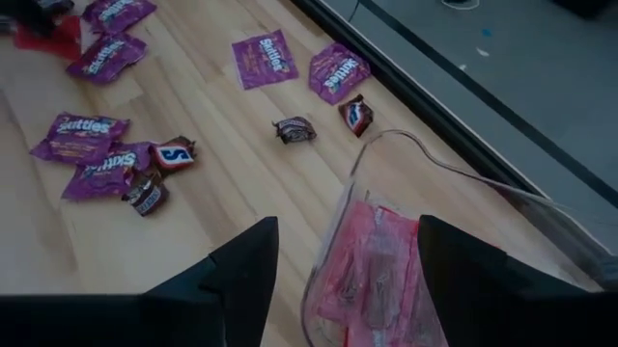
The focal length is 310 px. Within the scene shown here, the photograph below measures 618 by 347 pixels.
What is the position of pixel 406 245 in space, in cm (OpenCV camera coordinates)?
(8.5, 6.3, 28.5)

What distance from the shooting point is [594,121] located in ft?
4.745

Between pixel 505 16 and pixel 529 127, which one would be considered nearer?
pixel 529 127

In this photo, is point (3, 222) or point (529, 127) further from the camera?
point (529, 127)

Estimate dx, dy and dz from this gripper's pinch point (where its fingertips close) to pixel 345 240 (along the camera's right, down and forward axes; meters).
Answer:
(0.021, 0.044, 0.192)

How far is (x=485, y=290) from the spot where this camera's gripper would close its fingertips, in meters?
0.050

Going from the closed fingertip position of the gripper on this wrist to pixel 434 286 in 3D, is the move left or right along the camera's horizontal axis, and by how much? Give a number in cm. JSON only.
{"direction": "right", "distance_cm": 2.5}

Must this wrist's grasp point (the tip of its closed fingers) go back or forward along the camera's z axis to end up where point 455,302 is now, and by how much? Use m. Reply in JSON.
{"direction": "back", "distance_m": 0.029}

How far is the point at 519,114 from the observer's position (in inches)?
57.74

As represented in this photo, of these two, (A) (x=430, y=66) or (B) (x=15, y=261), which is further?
(A) (x=430, y=66)

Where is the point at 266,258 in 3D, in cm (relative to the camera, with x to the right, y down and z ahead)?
(-1.3, 2.4, 8.9)

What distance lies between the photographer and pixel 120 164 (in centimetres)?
31.9

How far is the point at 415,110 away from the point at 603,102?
171.6 cm

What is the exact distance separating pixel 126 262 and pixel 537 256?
1.296 feet

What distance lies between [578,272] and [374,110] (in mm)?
264

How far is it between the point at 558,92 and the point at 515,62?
0.254m

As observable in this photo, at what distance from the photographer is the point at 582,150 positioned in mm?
1376

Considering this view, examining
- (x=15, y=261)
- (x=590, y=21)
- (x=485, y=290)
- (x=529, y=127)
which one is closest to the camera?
(x=485, y=290)

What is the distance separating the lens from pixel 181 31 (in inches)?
17.16

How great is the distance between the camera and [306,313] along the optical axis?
0.277 metres

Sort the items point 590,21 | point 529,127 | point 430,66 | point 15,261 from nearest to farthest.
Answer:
point 15,261 < point 529,127 < point 430,66 < point 590,21

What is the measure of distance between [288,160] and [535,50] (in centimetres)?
190.3

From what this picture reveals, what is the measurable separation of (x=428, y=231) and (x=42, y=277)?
347 mm

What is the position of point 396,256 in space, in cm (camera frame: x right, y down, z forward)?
(7.5, 7.2, 27.8)

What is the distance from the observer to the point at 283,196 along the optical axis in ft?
1.075

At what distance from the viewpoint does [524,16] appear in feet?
5.874

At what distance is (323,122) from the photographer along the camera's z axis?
0.372 m
